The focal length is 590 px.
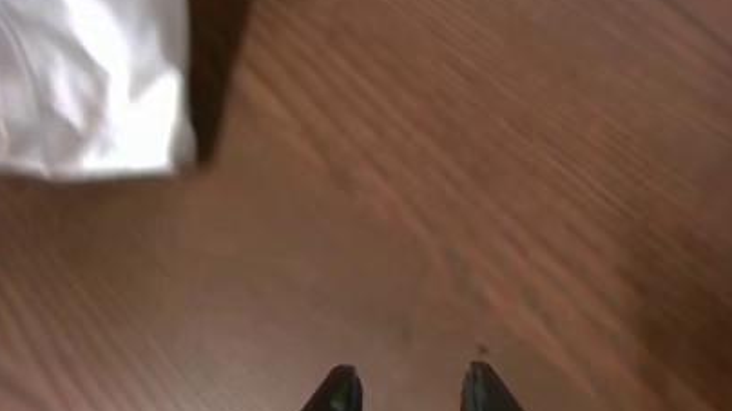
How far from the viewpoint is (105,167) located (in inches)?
13.09

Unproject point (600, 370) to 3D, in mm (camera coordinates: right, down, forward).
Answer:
(113, 79, 274)

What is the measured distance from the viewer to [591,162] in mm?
314

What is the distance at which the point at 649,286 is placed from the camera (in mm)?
285

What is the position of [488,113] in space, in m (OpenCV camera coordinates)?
(0.071, -0.053, 0.334)

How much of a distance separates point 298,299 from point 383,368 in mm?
57

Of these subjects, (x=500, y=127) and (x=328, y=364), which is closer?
(x=328, y=364)

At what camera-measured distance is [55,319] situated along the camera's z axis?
325mm

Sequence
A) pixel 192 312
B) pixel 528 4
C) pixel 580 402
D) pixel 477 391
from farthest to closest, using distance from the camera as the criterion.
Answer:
pixel 528 4 > pixel 192 312 > pixel 580 402 > pixel 477 391

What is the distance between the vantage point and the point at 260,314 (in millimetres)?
310

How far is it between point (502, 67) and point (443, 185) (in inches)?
3.32

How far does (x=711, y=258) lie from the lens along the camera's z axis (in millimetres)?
285

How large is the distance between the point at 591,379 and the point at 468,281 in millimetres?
75

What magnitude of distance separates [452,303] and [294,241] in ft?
0.297

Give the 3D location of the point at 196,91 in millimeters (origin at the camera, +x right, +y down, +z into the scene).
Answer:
(-103, -70, 368)

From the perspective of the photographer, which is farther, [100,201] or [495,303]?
[100,201]

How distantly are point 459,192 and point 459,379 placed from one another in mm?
98

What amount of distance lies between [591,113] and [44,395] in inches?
12.84

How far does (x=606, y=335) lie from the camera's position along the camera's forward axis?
279 mm

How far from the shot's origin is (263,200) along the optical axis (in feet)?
1.094

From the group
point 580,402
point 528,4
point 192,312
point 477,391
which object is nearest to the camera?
point 477,391

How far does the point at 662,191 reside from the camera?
302 millimetres

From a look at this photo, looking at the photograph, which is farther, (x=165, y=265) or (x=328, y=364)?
(x=165, y=265)
